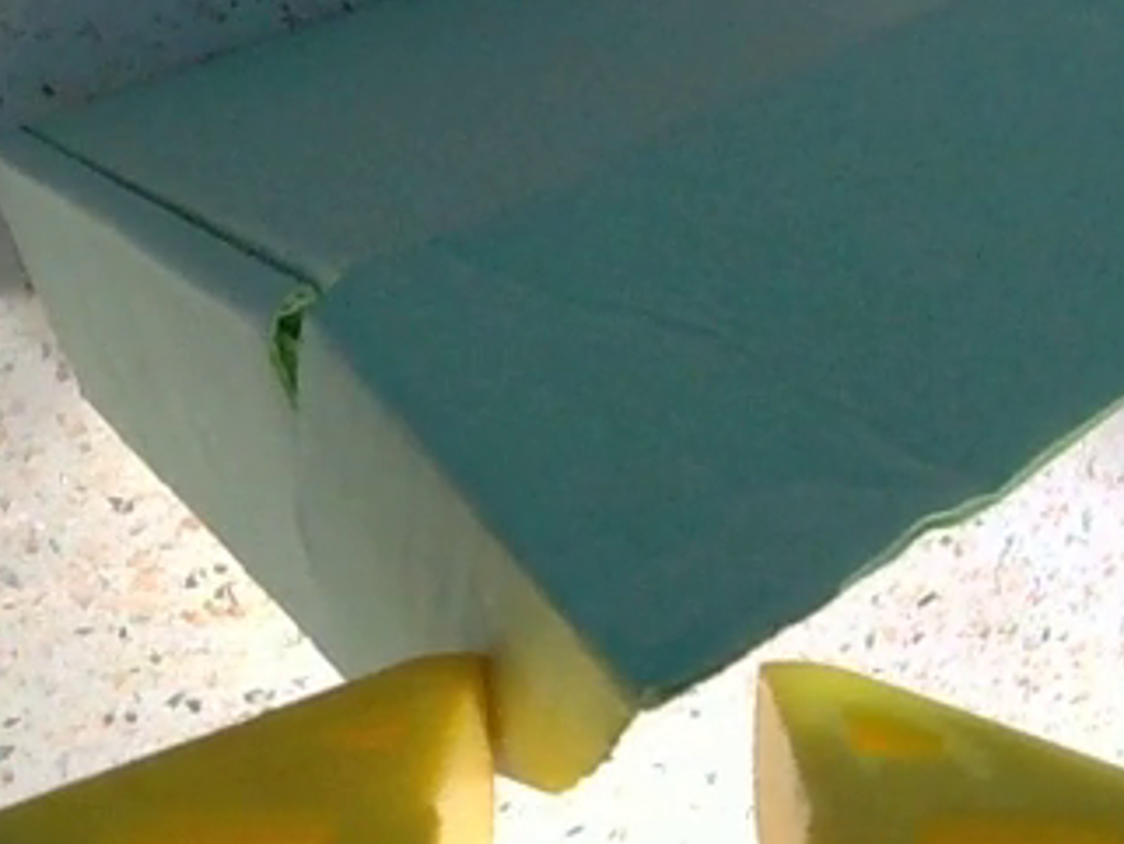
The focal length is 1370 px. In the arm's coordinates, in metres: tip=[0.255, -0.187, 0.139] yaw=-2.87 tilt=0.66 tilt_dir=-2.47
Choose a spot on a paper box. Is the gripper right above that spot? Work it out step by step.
Paper box: at (572, 302)
Where the gripper would land: (115, 301)
Offset right in the image ~ 0.004 m
Offset up in the image ~ 0.027 m
Image right, in the arm's axes = (cos(yaw), sin(yaw)) = (cos(-2.87), sin(-2.87)) = (-0.963, -0.268)
Image up, in the arm's axes = (-sin(yaw), cos(yaw)) = (0.268, -0.963)
Move = offset right * image right + offset up * image up = 0.004 * (-0.963, -0.268) + 0.027 * (0.268, -0.963) = (0.003, -0.027) m
Goal = tip + move = (0.255, -0.187) + (0.003, -0.027) = (0.258, -0.214) m
Length of the move = sqrt(0.003**2 + (-0.027)**2) = 0.027 m
Lined up (within 0.02 m)? 0.027 >= 0.02, so no
